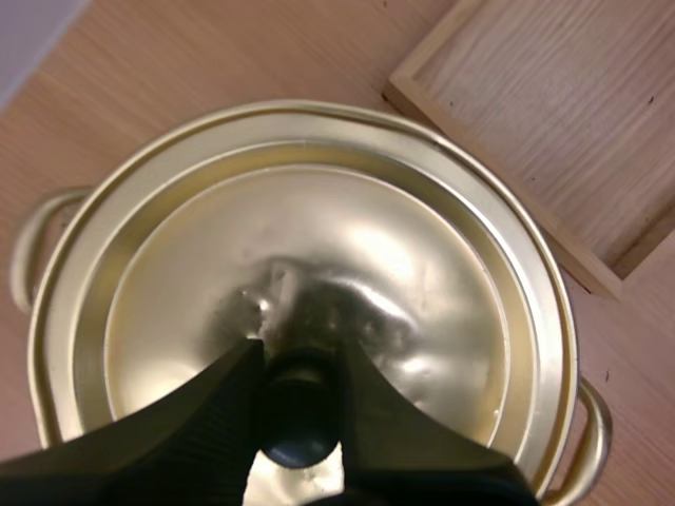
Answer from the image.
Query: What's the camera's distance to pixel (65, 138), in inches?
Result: 8.6 in
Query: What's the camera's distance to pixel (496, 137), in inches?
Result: 8.3 in
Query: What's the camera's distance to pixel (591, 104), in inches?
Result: 8.2 in
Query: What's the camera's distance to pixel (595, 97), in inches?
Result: 8.2 in
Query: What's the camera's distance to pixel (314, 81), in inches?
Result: 8.5 in
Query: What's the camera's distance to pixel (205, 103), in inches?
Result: 8.6 in
